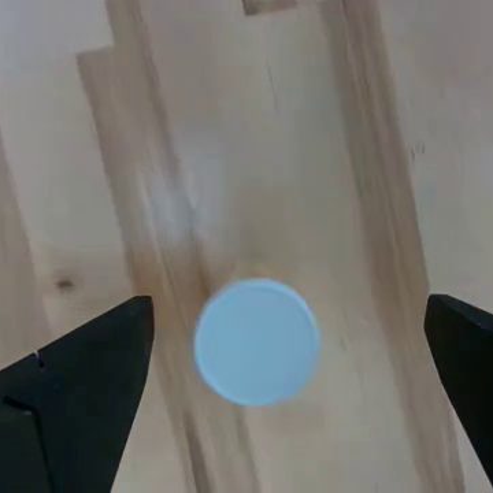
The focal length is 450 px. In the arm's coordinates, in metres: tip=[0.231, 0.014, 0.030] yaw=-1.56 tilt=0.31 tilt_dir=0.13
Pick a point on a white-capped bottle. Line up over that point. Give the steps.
White-capped bottle: pixel (258, 343)
Where the gripper would land: (302, 317)
Error right in the picture: about -0.010 m
Error up in the picture: about -0.001 m
Picture right, in the arm's axes = (cos(yaw), sin(yaw)) = (cos(-1.56), sin(-1.56)) = (0.011, -1.000)
Picture up, in the arm's axes = (-sin(yaw), cos(yaw)) = (1.000, 0.011)
Move = error right * picture right + error up * picture up = -0.010 * (0.011, -1.000) + (-0.001) * (1.000, 0.011) = (-0.001, 0.010) m
Goal = tip + move = (0.231, 0.014) + (-0.001, 0.010) = (0.230, 0.024) m
Length of the move = sqrt((-0.001)^2 + 0.010^2) = 0.010 m
Lined up before moving (within 0.02 m)? 0.010 < 0.02, so yes
